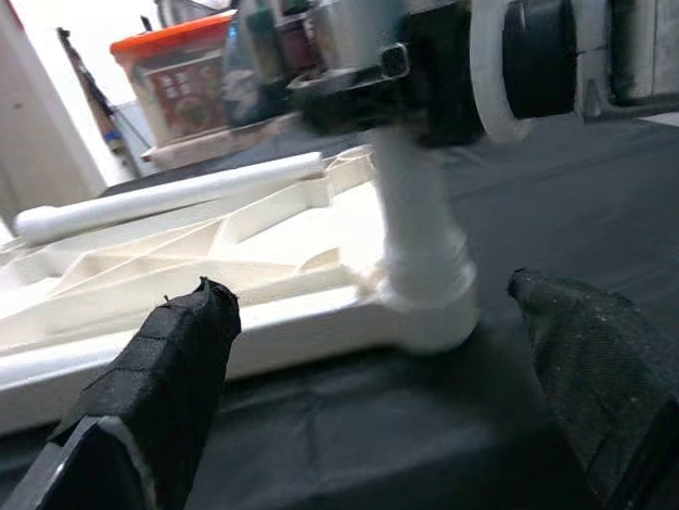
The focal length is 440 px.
Input: Say the depth of the spot at pixel column 614, row 469.
Output: approx. 67 millimetres
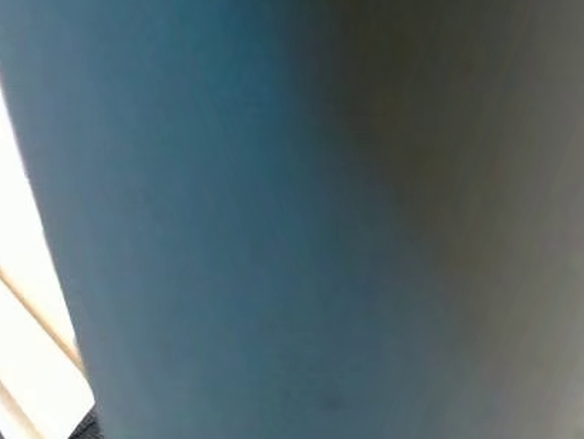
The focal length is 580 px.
Input: Say the depth of the spot at pixel column 385, row 322.
Output: approx. 50 millimetres
